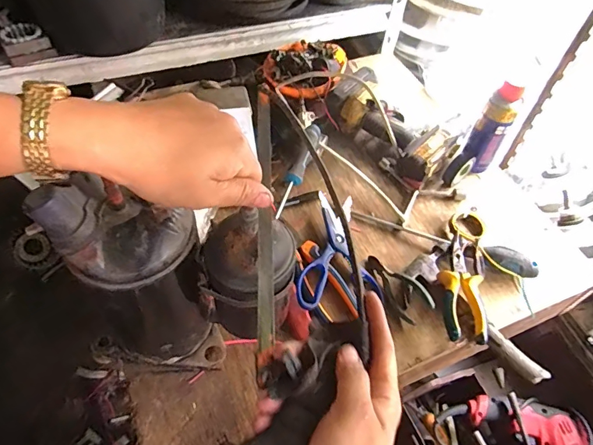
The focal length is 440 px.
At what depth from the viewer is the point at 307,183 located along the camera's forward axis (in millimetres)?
710

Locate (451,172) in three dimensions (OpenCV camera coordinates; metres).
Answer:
(0.254, -0.083, 0.715)

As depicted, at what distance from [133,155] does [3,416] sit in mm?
771

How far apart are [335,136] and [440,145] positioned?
17.7cm

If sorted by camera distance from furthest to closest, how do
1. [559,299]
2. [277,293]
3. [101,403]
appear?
1. [101,403]
2. [559,299]
3. [277,293]

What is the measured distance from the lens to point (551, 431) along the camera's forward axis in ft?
2.183

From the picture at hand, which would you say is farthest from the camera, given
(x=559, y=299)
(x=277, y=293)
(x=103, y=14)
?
(x=103, y=14)

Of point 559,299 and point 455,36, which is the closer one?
point 559,299

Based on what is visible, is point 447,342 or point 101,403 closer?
point 447,342

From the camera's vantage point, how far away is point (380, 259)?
0.624 m

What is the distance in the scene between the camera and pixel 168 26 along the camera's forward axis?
791mm

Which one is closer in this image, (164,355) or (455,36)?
(164,355)

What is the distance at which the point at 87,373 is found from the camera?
82.3cm

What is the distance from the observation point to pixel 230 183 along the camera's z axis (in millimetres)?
293

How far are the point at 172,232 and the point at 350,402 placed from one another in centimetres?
19.7

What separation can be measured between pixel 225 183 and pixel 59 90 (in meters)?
0.110

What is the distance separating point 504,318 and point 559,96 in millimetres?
648

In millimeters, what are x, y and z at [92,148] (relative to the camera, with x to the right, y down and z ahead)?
(-116, -42, 248)

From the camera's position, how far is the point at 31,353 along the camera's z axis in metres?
0.838

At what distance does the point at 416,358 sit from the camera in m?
0.541

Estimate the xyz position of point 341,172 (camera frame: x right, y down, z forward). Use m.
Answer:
(0.075, -0.083, 0.719)

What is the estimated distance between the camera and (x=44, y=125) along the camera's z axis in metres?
0.239
